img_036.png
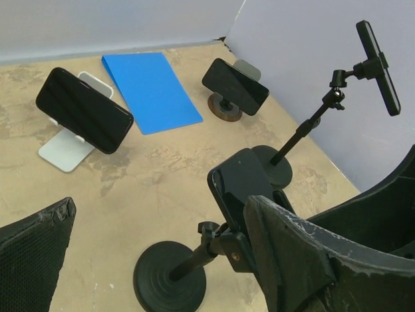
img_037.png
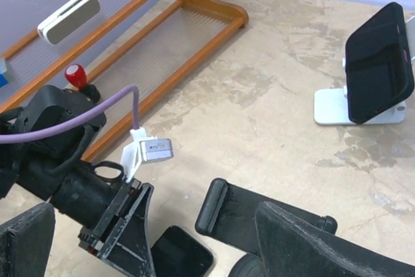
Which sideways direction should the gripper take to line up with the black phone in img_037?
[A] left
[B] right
B
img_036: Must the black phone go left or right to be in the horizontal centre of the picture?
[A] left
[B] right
B
